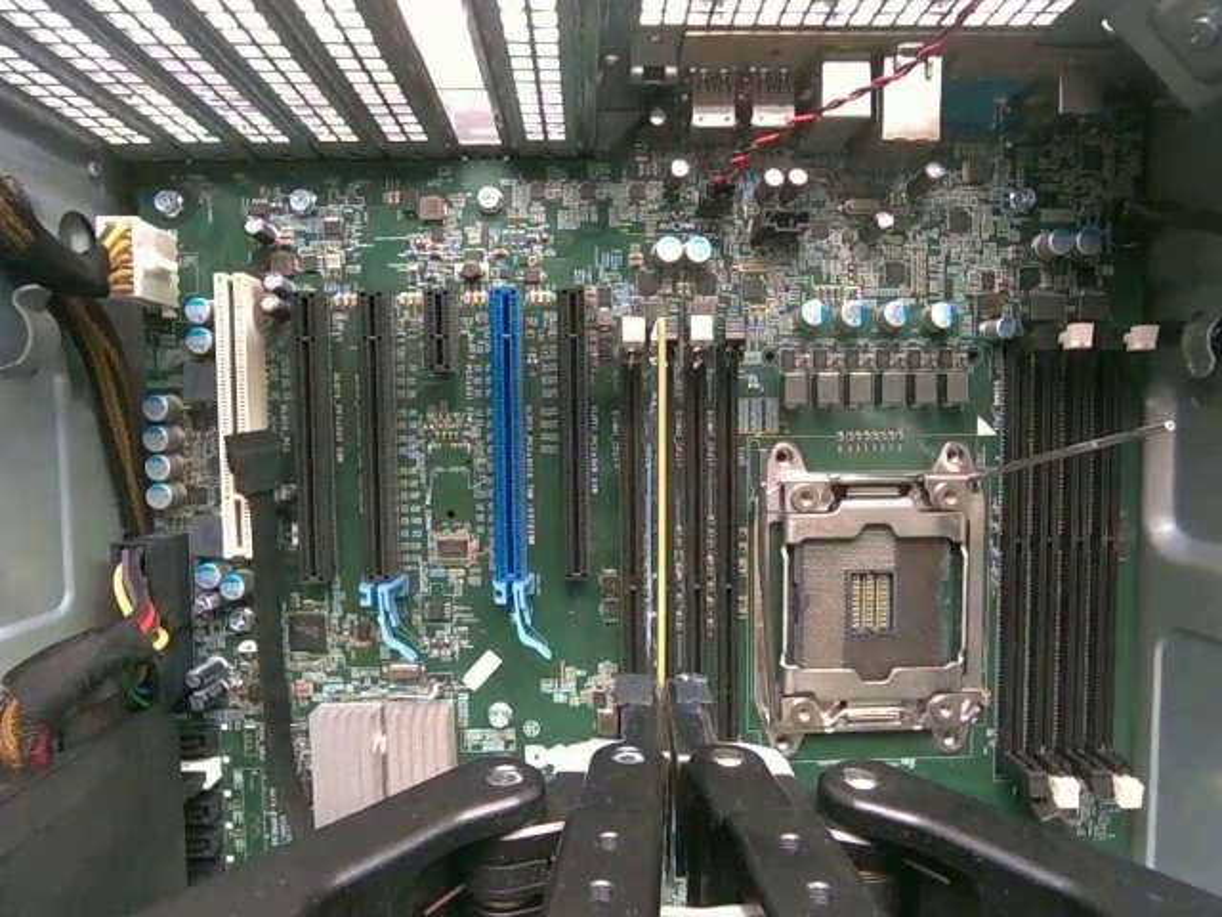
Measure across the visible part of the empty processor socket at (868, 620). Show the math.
Physical size ≈ 8.4 cm
Opposite edges: (868, 472), (868, 730)
Size in pixels = 730 - 472 = 258 px
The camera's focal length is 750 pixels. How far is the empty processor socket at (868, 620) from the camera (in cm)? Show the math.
Distance = focal length × physical size / size in pixels = 750 × 8.4 / 258 = 24.4 cm
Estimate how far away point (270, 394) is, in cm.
23.8
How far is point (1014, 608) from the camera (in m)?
0.245
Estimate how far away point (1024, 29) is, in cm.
20.3
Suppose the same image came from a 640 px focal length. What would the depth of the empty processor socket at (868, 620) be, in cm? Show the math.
Distance = focal length × physical size / size in pixels = 640 × 8.4 / 258 = 20.8 cm
